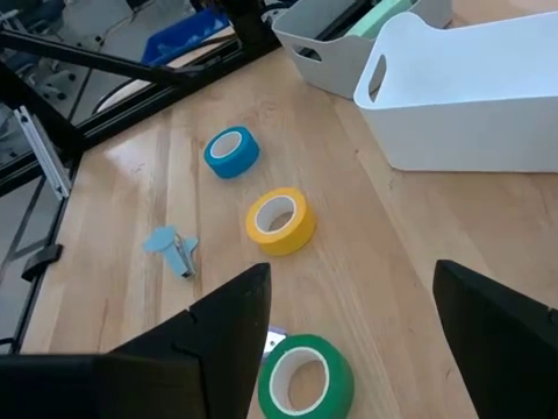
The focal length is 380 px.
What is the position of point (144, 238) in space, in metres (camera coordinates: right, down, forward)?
(-0.155, 0.033, 0.458)

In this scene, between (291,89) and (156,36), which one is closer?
(291,89)

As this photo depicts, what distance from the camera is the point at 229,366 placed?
0.236ft

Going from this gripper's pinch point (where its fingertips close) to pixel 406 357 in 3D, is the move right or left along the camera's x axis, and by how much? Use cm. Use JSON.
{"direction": "right", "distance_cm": 6.4}

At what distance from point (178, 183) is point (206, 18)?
2189 millimetres

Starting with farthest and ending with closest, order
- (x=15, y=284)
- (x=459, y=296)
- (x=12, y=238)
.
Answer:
(x=12, y=238)
(x=15, y=284)
(x=459, y=296)

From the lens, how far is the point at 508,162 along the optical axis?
27.6cm

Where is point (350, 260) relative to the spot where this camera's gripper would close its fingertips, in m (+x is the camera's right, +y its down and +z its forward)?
(0.038, 0.023, 0.202)

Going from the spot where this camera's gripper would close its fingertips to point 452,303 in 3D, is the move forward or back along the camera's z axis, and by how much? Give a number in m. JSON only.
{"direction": "back", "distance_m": 0.019}

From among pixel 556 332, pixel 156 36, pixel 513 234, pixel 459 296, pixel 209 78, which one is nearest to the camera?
pixel 556 332

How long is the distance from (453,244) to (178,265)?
0.25 metres

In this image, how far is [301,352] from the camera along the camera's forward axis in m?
0.26

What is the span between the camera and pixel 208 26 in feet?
7.78

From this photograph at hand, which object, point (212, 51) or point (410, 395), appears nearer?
point (410, 395)

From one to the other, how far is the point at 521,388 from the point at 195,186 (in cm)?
43.8

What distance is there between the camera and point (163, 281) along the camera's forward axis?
399mm

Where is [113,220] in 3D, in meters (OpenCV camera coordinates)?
(-0.214, 0.015, 0.512)

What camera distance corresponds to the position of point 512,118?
240 mm

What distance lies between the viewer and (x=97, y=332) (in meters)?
0.40

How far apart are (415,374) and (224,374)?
0.678 feet

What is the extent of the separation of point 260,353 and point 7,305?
8.238 feet

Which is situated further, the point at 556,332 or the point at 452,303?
the point at 452,303

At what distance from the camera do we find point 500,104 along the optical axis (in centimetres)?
23.4

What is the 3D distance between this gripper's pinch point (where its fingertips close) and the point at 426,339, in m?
0.17

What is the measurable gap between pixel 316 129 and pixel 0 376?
0.42m

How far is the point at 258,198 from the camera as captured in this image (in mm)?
408

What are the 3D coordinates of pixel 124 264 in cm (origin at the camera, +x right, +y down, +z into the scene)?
(-17.3, 6.3, 44.4)
